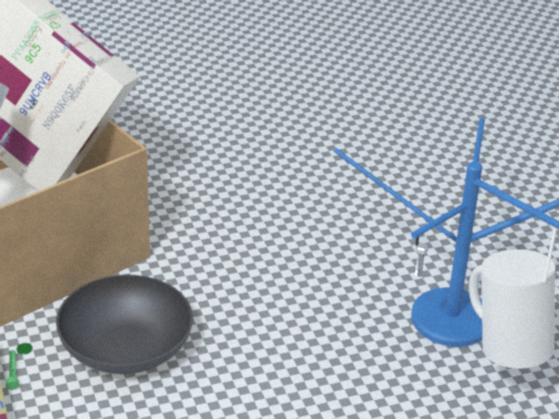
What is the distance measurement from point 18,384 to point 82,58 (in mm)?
389

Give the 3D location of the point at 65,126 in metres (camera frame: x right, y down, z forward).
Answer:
(-0.260, -0.101, 1.625)

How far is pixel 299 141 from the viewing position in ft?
6.386

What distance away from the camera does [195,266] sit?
1.711m

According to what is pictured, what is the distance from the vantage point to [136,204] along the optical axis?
5.434 ft

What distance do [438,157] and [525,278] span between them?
0.518 meters

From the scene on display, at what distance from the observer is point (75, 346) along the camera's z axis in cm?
156.4

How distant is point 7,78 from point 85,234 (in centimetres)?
21.2

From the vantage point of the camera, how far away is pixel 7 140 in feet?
5.424

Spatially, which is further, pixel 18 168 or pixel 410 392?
pixel 18 168

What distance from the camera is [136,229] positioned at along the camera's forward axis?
167.8 cm

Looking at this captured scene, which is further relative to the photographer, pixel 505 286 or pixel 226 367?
pixel 226 367

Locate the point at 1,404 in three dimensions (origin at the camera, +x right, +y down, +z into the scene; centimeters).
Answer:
(-30.3, 21.2, 145.6)

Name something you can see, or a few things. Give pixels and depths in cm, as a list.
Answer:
- bolt [421,251]: 149.5 cm
- mug [515,307]: 143.1 cm

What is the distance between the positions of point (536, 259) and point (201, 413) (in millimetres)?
410

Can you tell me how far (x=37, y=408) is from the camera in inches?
59.11

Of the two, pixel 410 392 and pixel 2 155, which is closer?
pixel 410 392

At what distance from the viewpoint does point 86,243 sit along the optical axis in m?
1.631
